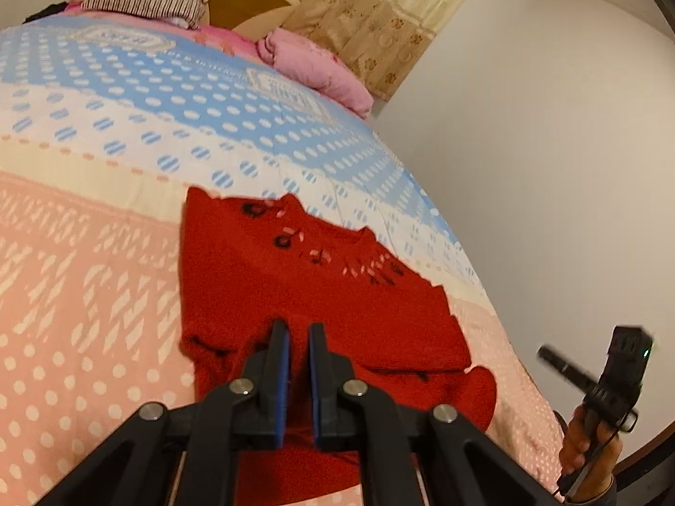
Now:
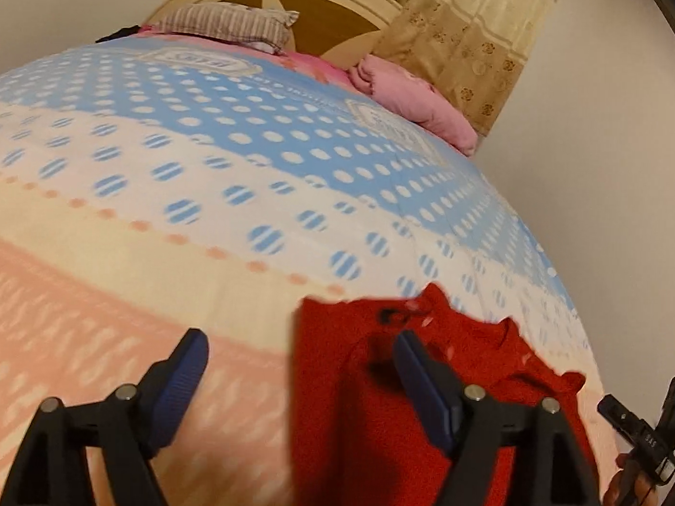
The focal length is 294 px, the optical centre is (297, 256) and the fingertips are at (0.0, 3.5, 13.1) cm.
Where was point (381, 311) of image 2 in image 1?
[244, 205]
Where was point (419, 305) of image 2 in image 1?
[273, 203]
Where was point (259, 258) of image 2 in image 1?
[164, 174]
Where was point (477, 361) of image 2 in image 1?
[329, 247]
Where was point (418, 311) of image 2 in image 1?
[273, 206]
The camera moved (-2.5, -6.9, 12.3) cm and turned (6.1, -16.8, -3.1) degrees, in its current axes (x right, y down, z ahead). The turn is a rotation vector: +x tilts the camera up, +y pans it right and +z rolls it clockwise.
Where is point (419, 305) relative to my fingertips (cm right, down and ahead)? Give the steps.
Same point in image 1: (273, 203)
Lens distortion: small
With the camera's turn undone = (273, 203) rotated by (-6.1, 16.8, 3.1) degrees = (362, 235)
Shift in y = 235 - 305 = -70 px
Pixels from centre = 235 - 256 = -21 px
Depth = (focal length × move down - pixels from centre × move ahead) / shift = (294 × (-6.9) - (-21) × 12.3) / (-70) = (-2028.6 - (-258.3)) / (-70) = -1770.3 / (-70) = 25.3 cm
Right of the camera ≈ 11.3 cm
Down from the camera ≈ 4.5 cm
Offset = (right, down, depth) - fingertips = (11.3, 4.5, 25.3) - (0.0, 3.5, 13.1) = (11.3, 1.0, 12.2) cm
Would closing now pinch that exact spot? no
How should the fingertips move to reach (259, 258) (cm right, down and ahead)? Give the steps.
Same point in image 1: (164, 174)
Lens distortion: too large to triangulate
Estimated depth ≈ 22.9 cm
Right of the camera = (x - centre x) × depth / focal length = (259 - 297) × 22.9 / 294 = -3.0 cm
Down from the camera = (y - centre y) × depth / focal length = (258 - 256) × 22.9 / 294 = 0.2 cm
Offset = (right, down, depth) - fingertips = (-3.0, 0.2, 22.9) - (0.0, 3.5, 13.1) = (-3.0, -3.3, 9.8) cm
Would closing now pinch that exact spot? no
